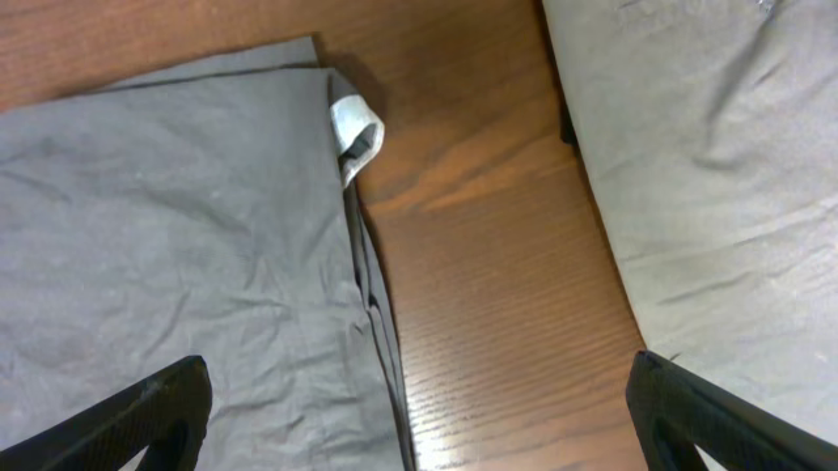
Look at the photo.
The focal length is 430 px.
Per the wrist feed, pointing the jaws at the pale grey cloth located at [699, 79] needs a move up.
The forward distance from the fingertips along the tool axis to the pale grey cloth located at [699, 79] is 17.1 cm.
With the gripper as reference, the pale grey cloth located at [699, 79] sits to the right.
